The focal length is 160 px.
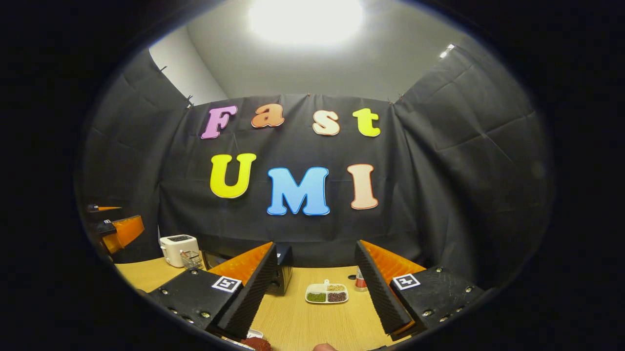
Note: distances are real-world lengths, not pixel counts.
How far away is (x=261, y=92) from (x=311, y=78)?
890mm

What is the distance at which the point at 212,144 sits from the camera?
880 mm

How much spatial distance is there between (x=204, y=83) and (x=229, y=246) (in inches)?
95.40

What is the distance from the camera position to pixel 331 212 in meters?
0.797

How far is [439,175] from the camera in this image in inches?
26.13

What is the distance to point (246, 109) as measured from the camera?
0.979 m

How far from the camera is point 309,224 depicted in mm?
776

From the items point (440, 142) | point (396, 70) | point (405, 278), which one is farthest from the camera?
point (396, 70)

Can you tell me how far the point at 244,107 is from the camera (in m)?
0.981

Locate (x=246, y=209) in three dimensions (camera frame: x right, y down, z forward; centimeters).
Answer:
(-36.3, 19.2, 78.5)

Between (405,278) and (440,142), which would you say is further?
(440,142)

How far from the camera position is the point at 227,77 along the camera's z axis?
1.633 metres

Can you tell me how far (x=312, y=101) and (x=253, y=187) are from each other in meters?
0.791

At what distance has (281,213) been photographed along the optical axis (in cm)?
78.8

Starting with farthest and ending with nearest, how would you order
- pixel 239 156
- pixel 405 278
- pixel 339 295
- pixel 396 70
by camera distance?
pixel 396 70
pixel 239 156
pixel 339 295
pixel 405 278

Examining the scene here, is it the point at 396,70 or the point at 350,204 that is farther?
the point at 396,70

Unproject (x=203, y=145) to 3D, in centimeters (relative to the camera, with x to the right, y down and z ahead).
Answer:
(-74.9, -25.8, 86.7)

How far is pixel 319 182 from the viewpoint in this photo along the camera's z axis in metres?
0.840

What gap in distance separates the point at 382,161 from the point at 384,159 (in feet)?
0.064

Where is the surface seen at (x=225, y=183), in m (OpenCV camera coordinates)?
(-0.512, 0.032, 0.817)

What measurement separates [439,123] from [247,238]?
1.307m

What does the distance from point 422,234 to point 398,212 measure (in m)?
0.217

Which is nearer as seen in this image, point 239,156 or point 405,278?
point 405,278
